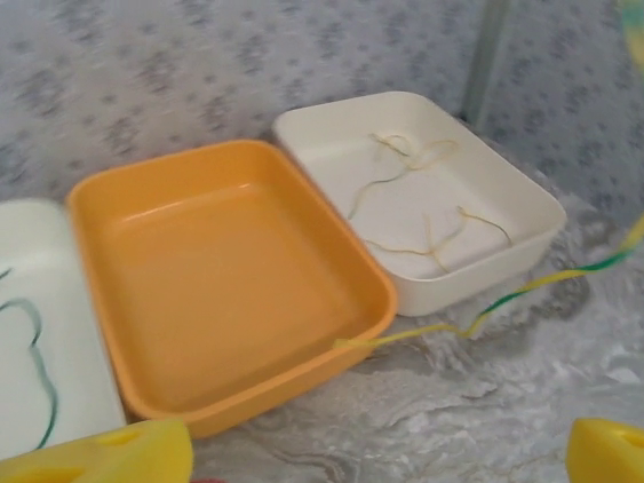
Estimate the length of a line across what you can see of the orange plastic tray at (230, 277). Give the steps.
True size ≈ 24.6 cm
Opposite edges: (101, 319), (360, 244)
Apparent size = √((360 − 101)² + (319 − 244)²) = 270 px
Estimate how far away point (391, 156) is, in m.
0.710
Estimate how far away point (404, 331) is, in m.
0.490
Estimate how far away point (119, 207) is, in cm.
53.7
